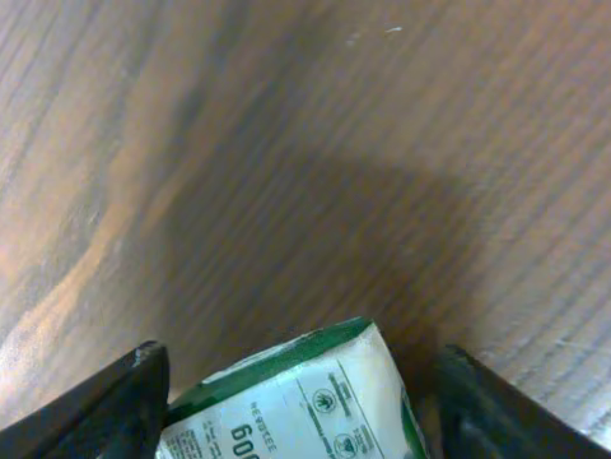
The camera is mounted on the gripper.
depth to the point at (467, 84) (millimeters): 96
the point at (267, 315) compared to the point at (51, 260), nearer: point at (267, 315)
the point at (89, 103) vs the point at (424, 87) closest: point at (424, 87)
